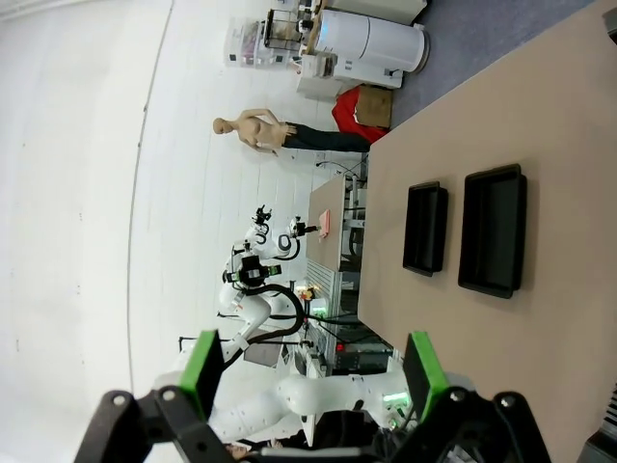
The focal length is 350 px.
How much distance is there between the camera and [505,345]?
1.468ft

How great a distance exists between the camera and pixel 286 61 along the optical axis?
3443 mm

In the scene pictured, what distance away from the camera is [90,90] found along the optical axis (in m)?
3.161

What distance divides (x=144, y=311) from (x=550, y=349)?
375.5cm

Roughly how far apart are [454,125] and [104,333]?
3913 mm

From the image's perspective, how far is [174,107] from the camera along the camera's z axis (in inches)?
133.78

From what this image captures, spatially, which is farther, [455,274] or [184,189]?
[184,189]

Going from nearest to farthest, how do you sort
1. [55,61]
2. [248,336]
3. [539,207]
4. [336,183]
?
1. [539,207]
2. [248,336]
3. [336,183]
4. [55,61]

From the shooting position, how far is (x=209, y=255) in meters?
3.543

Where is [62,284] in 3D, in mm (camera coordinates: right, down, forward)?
(-2782, 491, 3186)

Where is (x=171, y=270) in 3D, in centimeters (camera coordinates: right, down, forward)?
(-145.8, 31.8, 346.3)

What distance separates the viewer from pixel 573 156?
339 mm

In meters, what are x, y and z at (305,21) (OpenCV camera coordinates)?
(-0.031, -2.044, 2.780)

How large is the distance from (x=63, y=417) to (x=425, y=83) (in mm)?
5395

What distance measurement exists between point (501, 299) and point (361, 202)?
2304 millimetres

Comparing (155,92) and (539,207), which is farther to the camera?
(155,92)

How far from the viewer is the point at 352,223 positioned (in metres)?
2.099

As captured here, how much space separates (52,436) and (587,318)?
17.363 feet

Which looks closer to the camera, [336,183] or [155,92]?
[336,183]

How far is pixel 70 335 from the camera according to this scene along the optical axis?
320.9cm

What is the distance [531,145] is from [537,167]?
3.7 cm

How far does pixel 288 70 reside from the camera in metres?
3.636

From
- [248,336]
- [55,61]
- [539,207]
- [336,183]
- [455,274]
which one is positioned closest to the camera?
[539,207]
